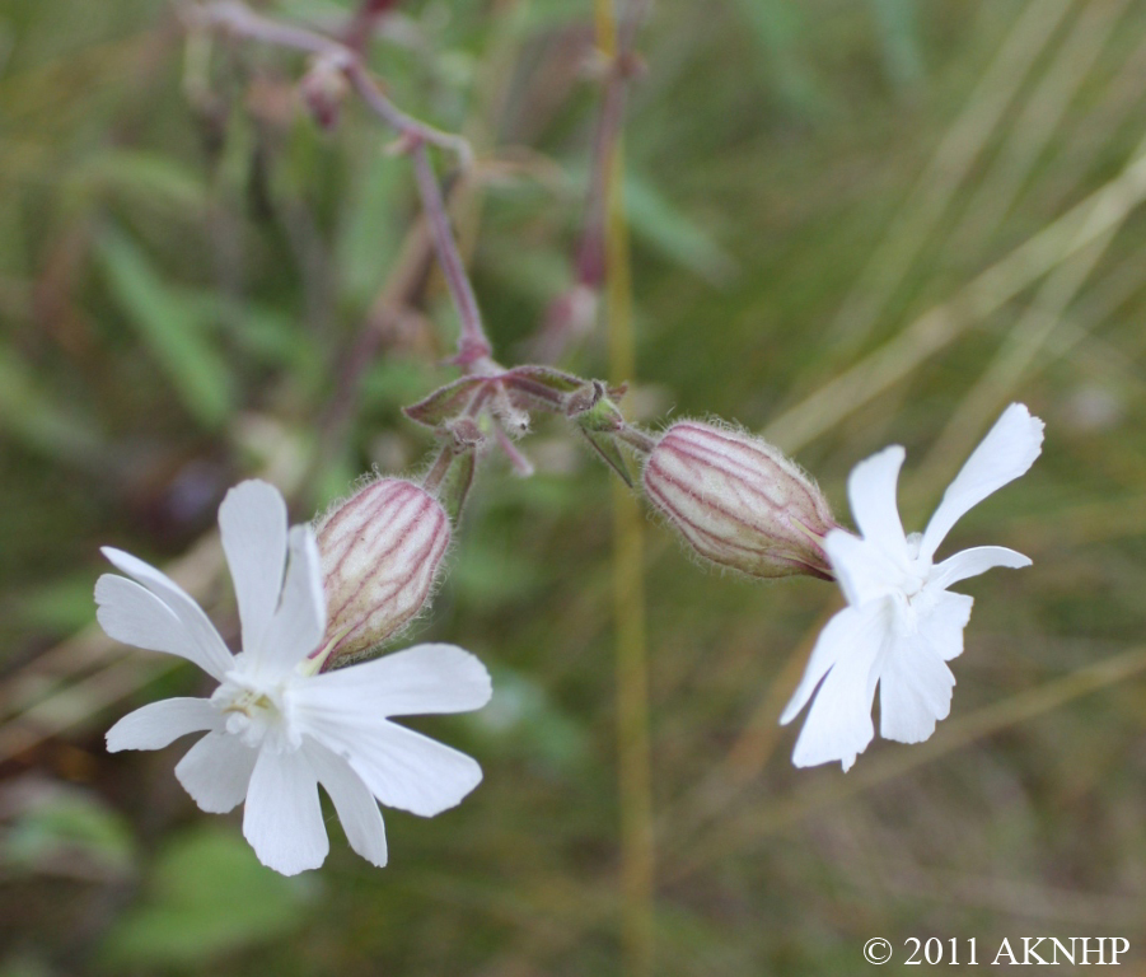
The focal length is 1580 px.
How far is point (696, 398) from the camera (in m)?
0.231
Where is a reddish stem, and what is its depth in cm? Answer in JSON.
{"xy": [452, 267], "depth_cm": 13.4}
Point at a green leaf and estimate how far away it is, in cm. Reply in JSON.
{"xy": [205, 903], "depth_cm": 19.5}
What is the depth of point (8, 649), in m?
0.216
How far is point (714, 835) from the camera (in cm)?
22.4
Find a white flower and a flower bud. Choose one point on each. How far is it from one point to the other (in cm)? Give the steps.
White flower: pixel (290, 699), depth: about 11.0 cm
Flower bud: pixel (738, 500), depth: about 11.9 cm
Difference across the image: about 3.5 cm
Depth difference = 11.9 - 11.0 = 0.9 cm
Total distance = sqrt(difference across the image^2 + depth difference^2) = sqrt(3.5^2 + 0.9^2) = 3.6 cm
